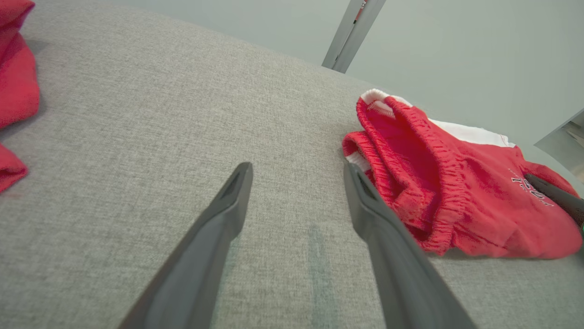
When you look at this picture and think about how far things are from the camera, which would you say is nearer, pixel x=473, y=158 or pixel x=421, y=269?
Pixel x=421, y=269.
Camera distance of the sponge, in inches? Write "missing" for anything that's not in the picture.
missing
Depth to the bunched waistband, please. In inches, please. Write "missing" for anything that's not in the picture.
Estimated at 5.4 in.
